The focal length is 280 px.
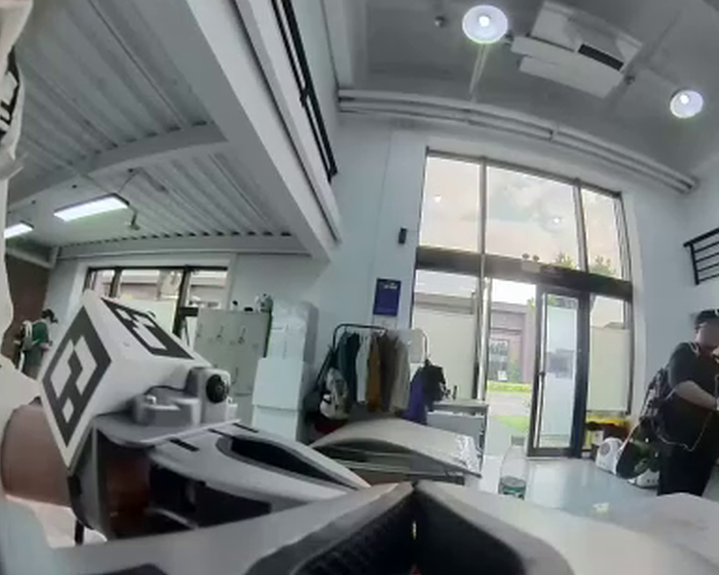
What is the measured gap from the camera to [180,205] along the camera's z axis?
335.0 centimetres

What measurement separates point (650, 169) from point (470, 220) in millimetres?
3729

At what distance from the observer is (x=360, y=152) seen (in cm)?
437.8

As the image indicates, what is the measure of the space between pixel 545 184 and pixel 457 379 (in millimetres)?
3680

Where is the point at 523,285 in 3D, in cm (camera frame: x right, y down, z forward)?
(233.5, -10.3, 370.1)

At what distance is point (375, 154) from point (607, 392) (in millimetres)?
5032

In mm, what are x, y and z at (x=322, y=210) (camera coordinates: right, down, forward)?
(-417, -867, 3284)

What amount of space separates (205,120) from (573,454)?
17.890 feet

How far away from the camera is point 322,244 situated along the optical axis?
11.374 feet

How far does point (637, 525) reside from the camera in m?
0.32

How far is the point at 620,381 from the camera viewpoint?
3.00 meters

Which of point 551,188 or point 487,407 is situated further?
point 551,188

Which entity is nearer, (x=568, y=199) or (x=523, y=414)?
(x=523, y=414)

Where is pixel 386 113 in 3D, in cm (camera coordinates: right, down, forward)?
(34.8, -281.1, 439.0)

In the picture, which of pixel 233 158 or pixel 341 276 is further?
pixel 341 276

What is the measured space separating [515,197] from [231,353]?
4.67 m

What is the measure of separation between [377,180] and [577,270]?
331.3 centimetres

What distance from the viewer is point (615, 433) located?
8.241 feet

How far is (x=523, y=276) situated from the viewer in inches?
145.68

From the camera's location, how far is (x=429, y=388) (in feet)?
9.42

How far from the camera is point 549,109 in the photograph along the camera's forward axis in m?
3.93
